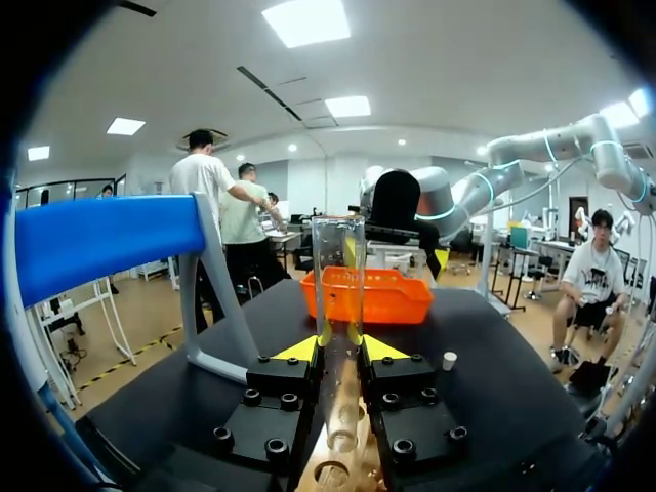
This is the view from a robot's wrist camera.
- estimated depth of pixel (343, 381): 9.3 cm
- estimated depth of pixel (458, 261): 433.5 cm
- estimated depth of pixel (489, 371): 26.1 cm
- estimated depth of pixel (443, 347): 35.3 cm
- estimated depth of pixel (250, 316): 48.1 cm
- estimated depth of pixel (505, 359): 27.8 cm
